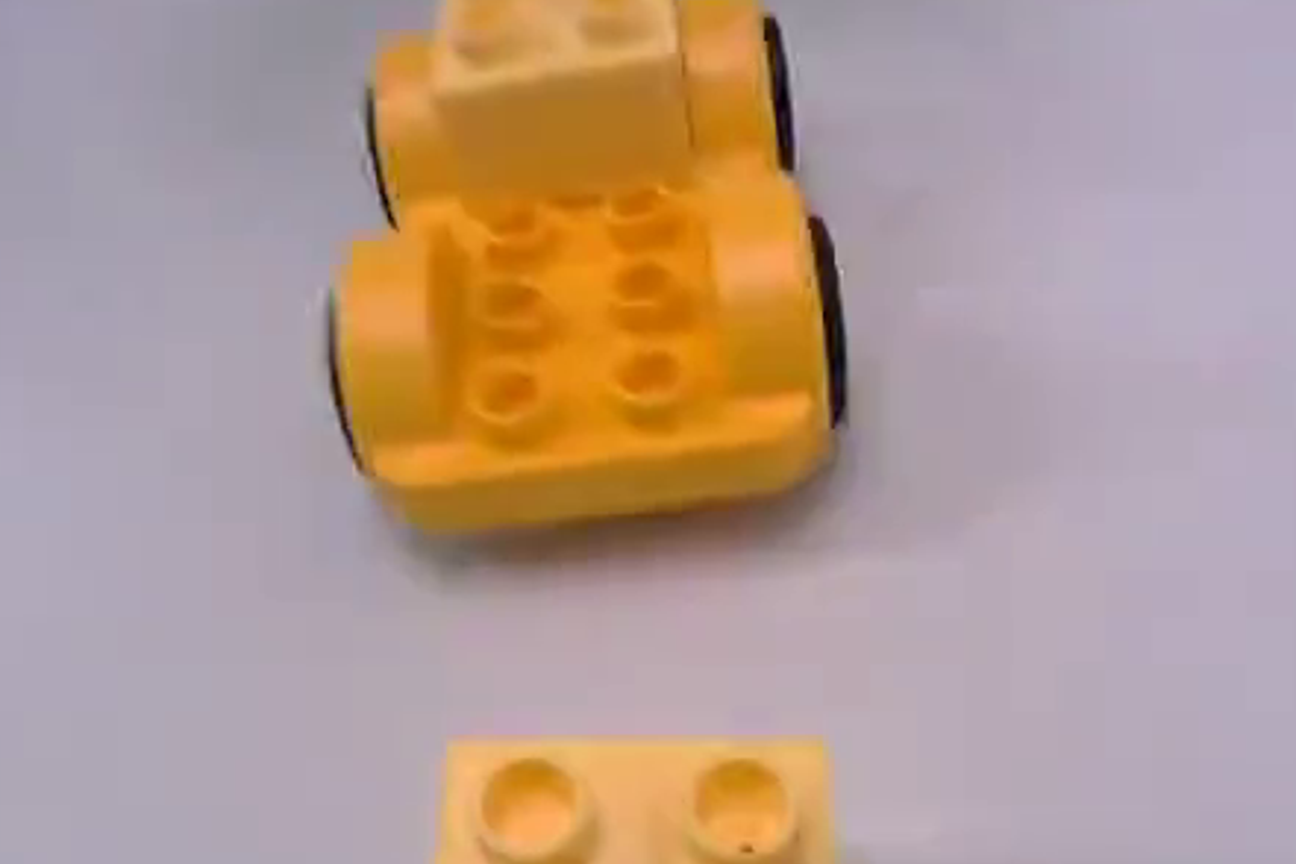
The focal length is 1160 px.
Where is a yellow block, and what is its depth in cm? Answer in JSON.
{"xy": [571, 357], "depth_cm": 13.9}
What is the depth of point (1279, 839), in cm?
11.5
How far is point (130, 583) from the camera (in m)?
0.158
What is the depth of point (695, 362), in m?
0.134
